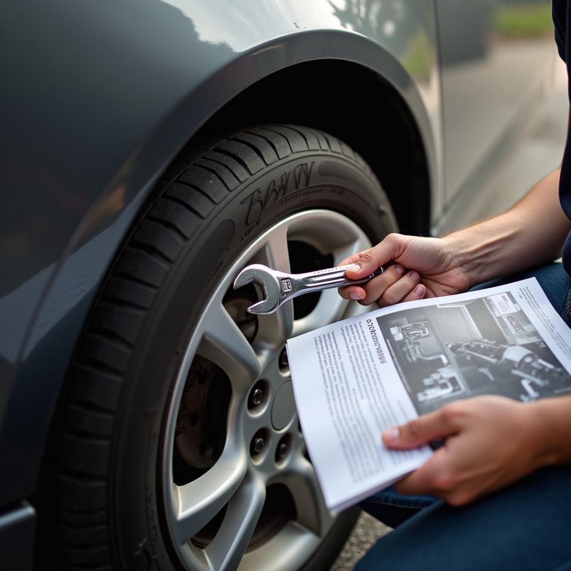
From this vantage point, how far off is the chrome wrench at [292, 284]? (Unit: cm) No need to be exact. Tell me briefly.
Approximately 104 centimeters.
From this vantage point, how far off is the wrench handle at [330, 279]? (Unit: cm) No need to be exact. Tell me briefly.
Approximately 106 centimeters.
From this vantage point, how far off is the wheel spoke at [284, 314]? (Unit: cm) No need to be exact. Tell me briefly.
Approximately 112 centimeters.
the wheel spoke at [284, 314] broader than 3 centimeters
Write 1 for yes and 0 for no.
1
